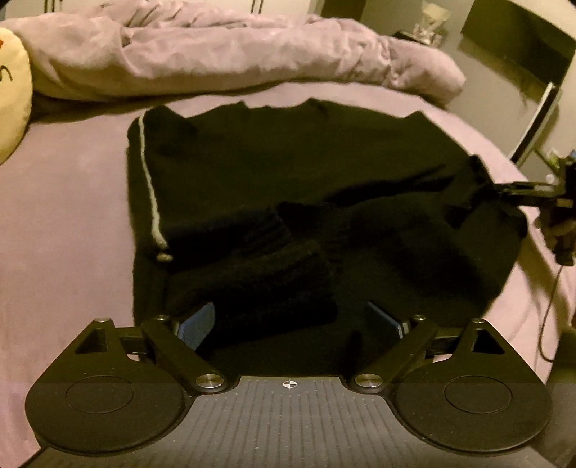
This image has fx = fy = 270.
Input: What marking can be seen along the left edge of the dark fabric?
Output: A thin, light-coloured line
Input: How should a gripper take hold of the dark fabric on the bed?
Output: Pinch it gently by an edge or corner and lift slowly so it doesn't bunch up or drag the bedding along.
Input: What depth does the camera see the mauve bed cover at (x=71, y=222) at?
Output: Approximately 20 cm.
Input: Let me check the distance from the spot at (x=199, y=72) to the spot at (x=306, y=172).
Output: Approximately 28 cm.
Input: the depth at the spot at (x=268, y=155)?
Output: Approximately 31 cm.
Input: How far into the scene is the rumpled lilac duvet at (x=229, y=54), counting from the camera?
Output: Approximately 40 cm.
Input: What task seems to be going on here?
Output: A dark piece of cloth or clothing seems to be being spread out or folded on a bed.
